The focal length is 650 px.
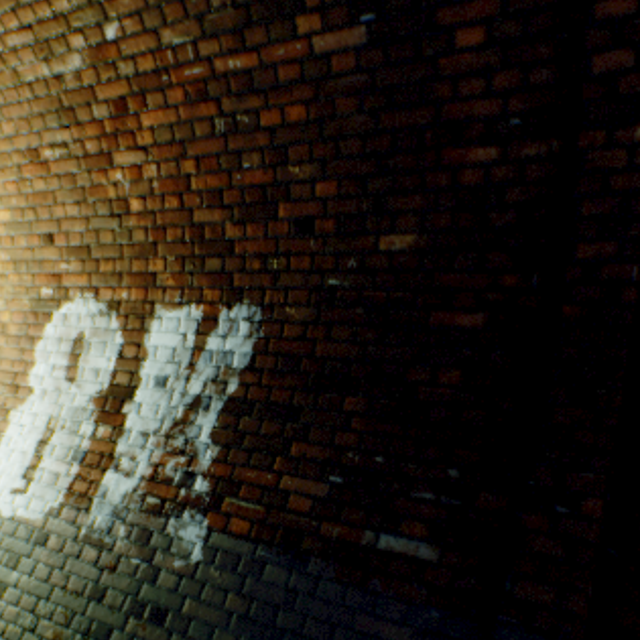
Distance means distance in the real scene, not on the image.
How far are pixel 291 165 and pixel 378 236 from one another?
2.13 feet

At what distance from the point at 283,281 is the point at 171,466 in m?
1.24

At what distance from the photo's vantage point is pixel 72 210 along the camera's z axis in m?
4.68

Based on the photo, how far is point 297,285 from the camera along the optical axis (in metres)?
3.69

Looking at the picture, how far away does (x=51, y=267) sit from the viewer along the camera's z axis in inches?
190

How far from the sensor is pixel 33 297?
492 cm

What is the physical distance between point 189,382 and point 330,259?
1138 millimetres

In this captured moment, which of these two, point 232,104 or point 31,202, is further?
point 31,202

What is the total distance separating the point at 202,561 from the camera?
3230 mm

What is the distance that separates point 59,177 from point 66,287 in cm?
73

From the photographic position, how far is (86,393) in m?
4.34

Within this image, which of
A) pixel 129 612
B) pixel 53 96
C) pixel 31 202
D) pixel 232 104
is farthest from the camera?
pixel 31 202

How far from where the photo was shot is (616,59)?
2599mm

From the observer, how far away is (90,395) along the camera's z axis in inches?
170

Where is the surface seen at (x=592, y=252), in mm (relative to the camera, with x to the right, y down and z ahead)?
(1083, -244, 2677)

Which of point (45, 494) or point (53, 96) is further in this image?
point (53, 96)

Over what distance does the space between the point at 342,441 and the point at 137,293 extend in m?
1.88

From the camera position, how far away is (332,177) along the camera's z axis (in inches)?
140

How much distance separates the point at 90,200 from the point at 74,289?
0.62 meters

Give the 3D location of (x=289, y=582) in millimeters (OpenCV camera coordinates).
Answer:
(-150, 1265, 2951)

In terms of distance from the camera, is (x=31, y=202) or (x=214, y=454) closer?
(x=214, y=454)

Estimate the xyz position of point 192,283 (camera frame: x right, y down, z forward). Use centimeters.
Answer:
(-79, -19, 410)

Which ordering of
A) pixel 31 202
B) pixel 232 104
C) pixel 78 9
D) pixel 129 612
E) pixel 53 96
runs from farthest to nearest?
pixel 31 202 → pixel 53 96 → pixel 78 9 → pixel 232 104 → pixel 129 612
